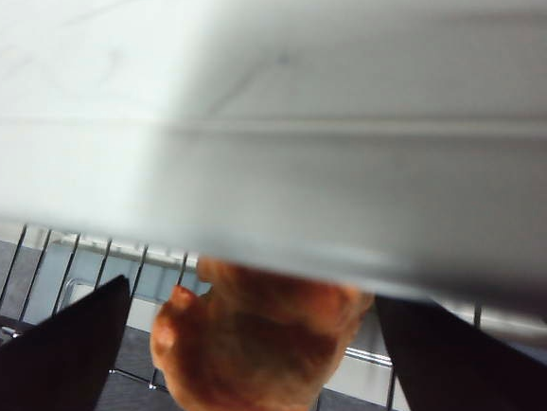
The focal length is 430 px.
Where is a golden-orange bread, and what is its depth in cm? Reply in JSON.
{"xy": [232, 357], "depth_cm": 10.8}
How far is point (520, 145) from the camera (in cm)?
6.7
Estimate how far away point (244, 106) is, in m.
0.081
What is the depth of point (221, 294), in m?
0.109
